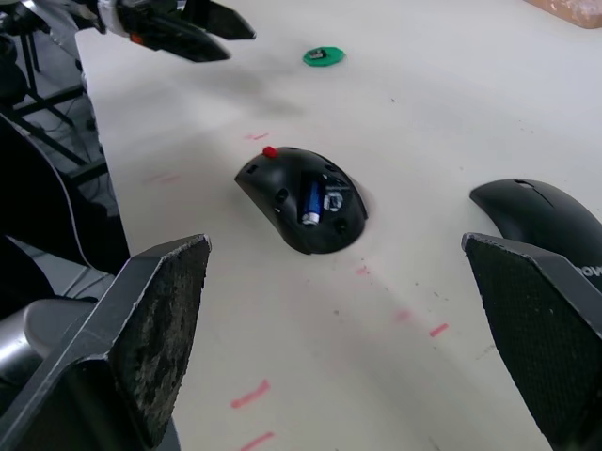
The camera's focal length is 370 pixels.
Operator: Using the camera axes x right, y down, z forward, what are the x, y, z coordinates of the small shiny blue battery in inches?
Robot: 0.3, -0.3, 9.2
